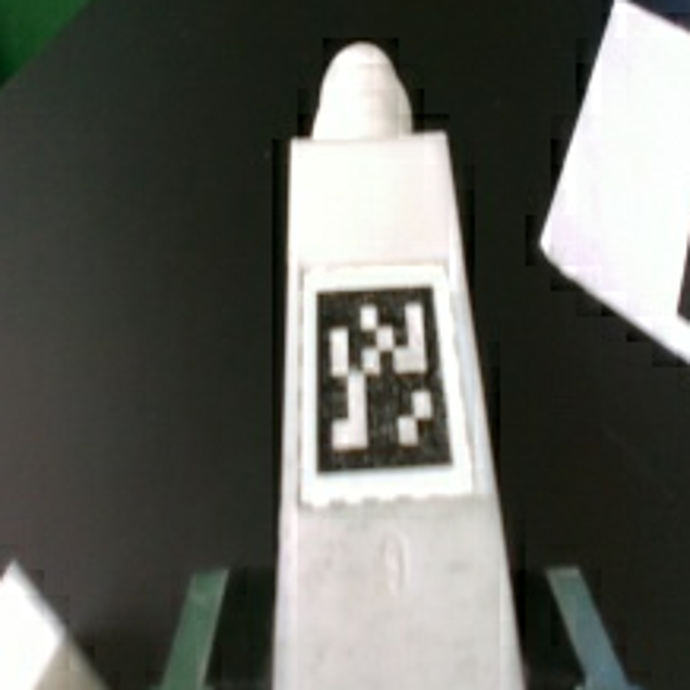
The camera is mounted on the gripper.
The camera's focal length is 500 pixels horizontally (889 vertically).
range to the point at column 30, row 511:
16.4cm
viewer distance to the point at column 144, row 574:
15.6cm
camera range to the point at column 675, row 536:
15.9cm
